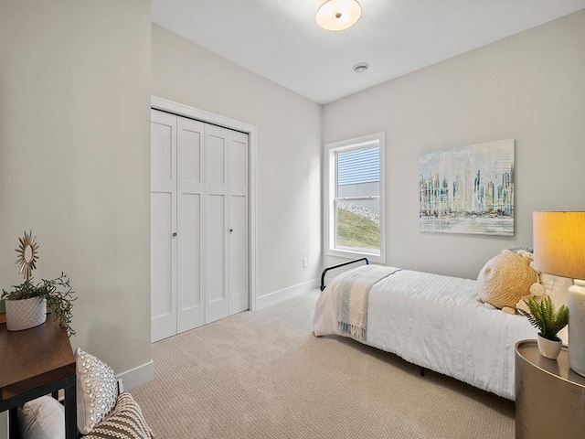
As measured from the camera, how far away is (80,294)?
65.3 inches

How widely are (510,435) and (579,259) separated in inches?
42.9

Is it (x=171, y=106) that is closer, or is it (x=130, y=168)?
(x=130, y=168)

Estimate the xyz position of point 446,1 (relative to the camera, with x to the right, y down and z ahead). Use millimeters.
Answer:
(1225, -1733, 2150)

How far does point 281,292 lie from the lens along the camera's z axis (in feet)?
11.9

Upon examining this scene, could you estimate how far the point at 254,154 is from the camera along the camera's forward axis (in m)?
3.25

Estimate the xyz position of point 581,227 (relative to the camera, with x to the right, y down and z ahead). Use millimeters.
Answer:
(1104, 30, 1032)

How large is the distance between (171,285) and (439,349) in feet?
7.64

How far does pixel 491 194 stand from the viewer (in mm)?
2703

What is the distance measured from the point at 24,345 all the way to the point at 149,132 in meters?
1.44

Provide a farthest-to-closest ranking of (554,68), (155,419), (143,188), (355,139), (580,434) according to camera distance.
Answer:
1. (355,139)
2. (554,68)
3. (143,188)
4. (155,419)
5. (580,434)

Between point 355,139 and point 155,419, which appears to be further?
point 355,139

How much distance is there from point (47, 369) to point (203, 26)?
274cm

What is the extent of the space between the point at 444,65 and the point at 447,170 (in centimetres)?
117

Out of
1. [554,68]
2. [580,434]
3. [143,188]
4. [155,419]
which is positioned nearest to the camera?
[580,434]

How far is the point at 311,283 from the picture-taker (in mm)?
4098

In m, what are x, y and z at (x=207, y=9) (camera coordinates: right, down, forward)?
(-0.71, -1.74, 2.25)

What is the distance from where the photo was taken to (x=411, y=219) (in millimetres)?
3289

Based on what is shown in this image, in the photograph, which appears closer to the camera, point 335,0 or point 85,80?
point 85,80

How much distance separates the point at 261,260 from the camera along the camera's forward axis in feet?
11.1

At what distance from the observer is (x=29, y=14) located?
4.89ft

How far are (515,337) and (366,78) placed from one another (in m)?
3.06

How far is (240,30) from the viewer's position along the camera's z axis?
251 cm
